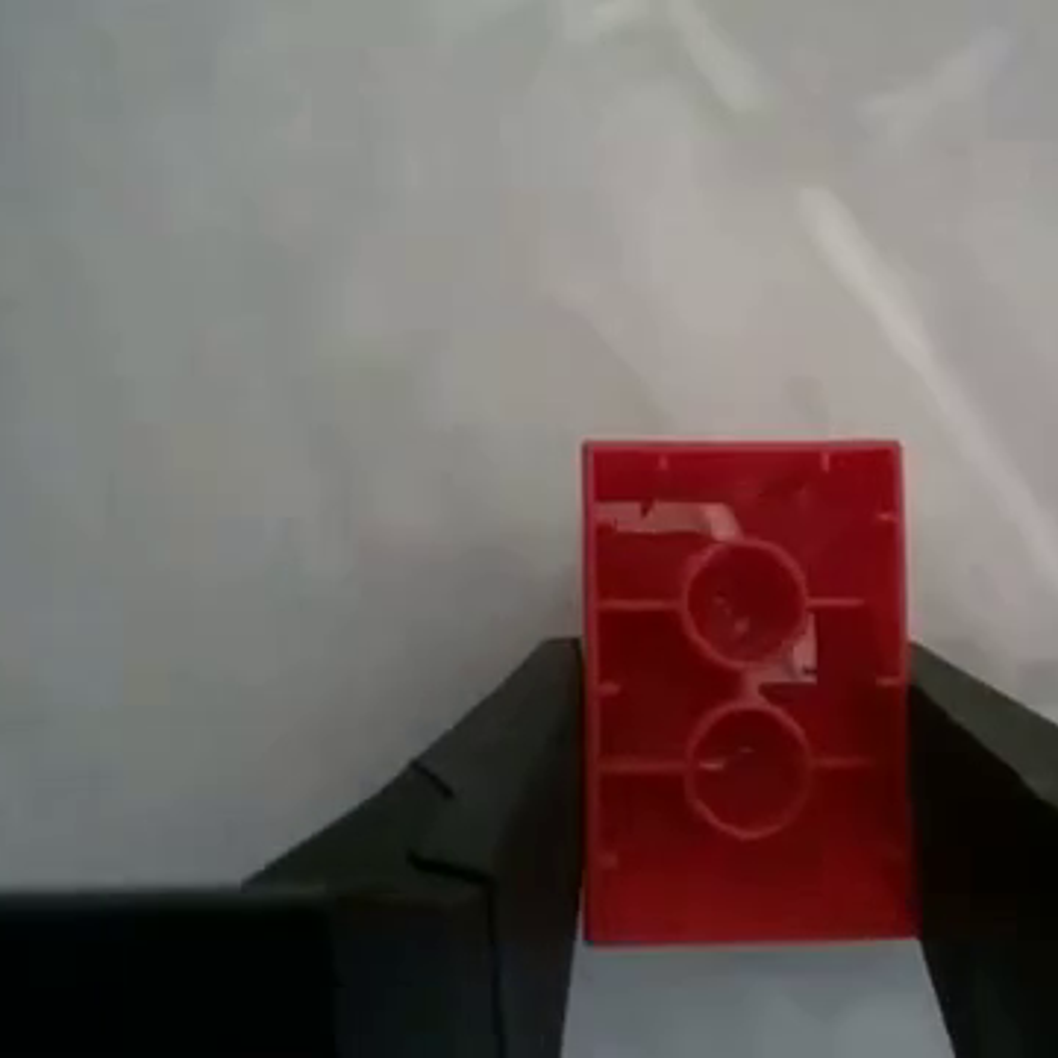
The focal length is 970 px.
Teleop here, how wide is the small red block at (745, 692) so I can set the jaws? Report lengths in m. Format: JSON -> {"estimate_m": 0.031}
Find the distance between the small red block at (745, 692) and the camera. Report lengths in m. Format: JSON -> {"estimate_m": 0.095}
